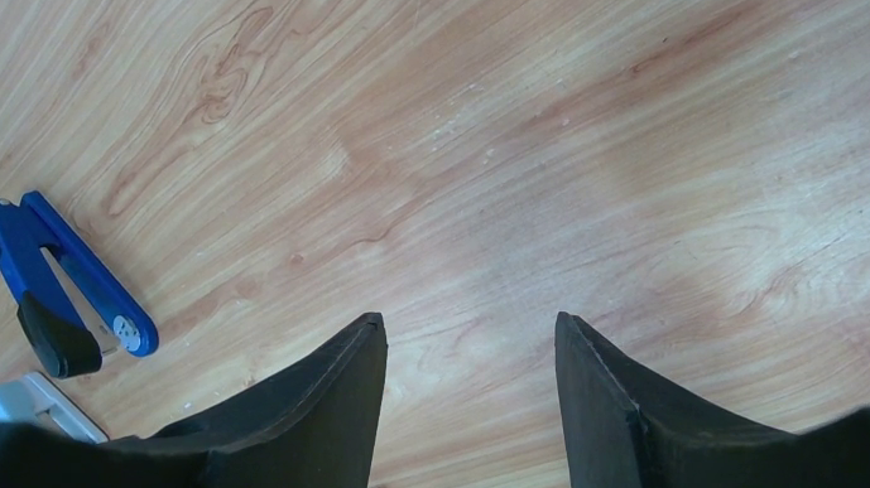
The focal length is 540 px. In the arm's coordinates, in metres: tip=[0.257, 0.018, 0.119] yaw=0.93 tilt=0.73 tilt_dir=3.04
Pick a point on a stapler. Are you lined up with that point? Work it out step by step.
Stapler: pixel (30, 235)
Spot straight below the gripper: (559, 238)
Offset right in the image ≈ -0.376 m
Offset up in the image ≈ -0.025 m
Image right, in the arm's axes = (cos(yaw), sin(yaw)) = (cos(0.93), sin(0.93)) = (0.598, 0.802)
Image up, in the arm's axes = (-sin(yaw), cos(yaw)) = (-0.802, 0.598)
Move = offset right * image right + offset up * image up = -0.376 * (0.598, 0.802) + (-0.025) * (-0.802, 0.598) = (-0.205, -0.317) m
New position = tip + move = (0.257, 0.018) + (-0.205, -0.317) = (0.052, -0.299) m
Length of the move = sqrt((-0.205)^2 + (-0.317)^2) = 0.378 m
Lined up (within 0.02 m)? 0.378 >= 0.02, so no
